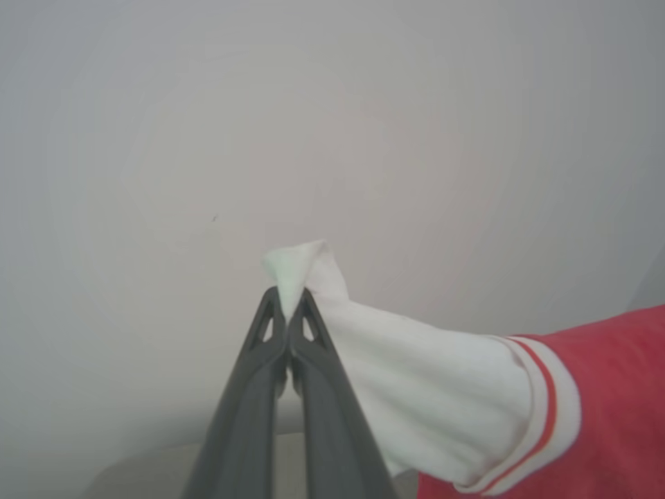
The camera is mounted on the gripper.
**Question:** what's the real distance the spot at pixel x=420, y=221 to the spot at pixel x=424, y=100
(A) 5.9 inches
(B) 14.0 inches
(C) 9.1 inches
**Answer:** A

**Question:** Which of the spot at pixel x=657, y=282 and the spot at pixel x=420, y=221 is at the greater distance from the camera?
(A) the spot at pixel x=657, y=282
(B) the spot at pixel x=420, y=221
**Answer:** A

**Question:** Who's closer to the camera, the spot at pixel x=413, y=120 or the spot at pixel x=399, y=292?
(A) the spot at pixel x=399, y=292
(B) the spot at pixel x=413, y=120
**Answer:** B

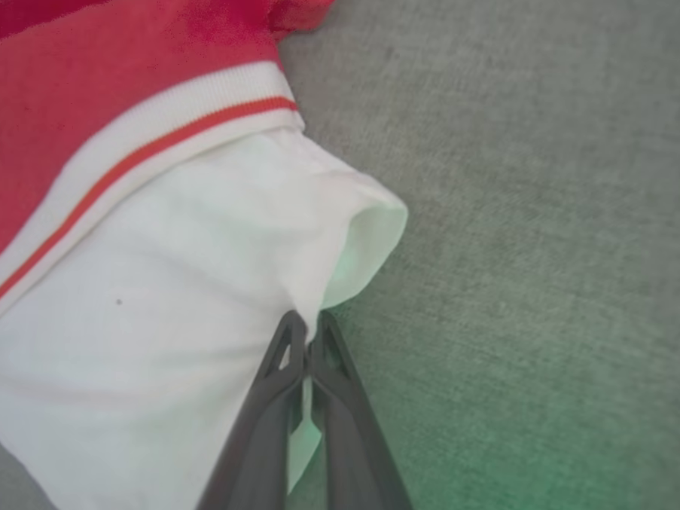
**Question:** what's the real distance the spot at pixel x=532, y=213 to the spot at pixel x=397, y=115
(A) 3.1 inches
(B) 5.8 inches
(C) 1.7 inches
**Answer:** C

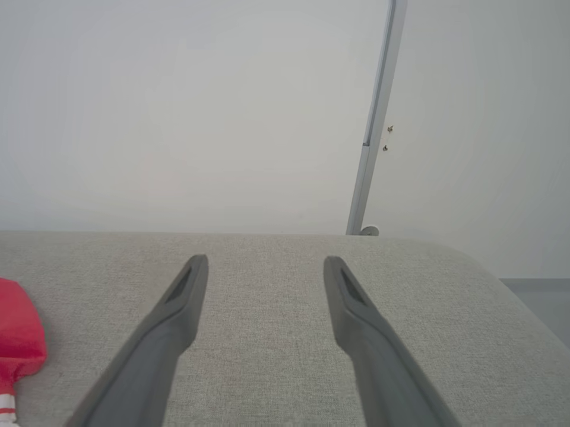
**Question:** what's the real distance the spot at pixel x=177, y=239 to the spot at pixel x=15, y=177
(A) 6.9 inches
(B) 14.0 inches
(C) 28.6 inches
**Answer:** B

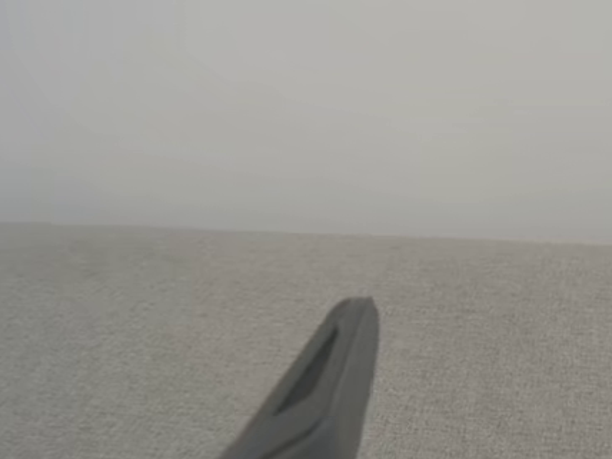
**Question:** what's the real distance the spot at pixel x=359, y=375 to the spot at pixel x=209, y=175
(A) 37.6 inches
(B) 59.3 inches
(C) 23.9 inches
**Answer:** C

